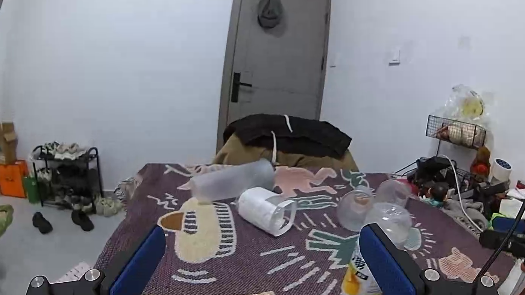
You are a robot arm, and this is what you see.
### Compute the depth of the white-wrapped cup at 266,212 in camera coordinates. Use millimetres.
Its depth is about 386 mm.

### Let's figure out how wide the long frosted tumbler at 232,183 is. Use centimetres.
7.0 cm, roughly.

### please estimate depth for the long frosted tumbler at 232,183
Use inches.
Roughly 20.1 in from the viewpoint.

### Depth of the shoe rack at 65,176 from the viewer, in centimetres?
The shoe rack at 65,176 sits about 134.0 cm away.

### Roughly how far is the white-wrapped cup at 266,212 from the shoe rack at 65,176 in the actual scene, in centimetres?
I'd say 182.3 cm.

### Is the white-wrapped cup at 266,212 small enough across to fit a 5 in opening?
yes

